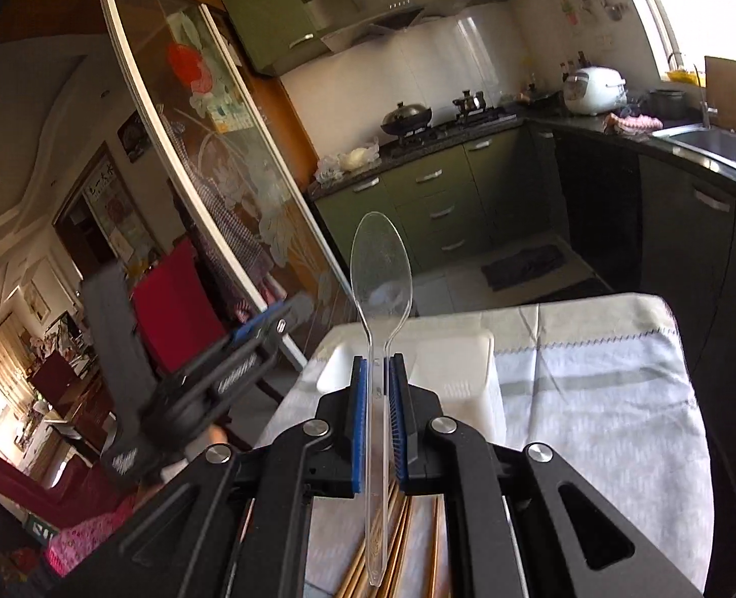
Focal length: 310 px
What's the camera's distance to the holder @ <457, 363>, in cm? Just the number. 21.0
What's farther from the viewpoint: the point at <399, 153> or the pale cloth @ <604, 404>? point at <399, 153>
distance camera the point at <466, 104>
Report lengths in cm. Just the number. 151.8
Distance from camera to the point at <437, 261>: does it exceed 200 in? no
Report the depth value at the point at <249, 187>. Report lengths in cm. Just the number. 114.5
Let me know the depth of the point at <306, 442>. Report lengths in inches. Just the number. 3.0
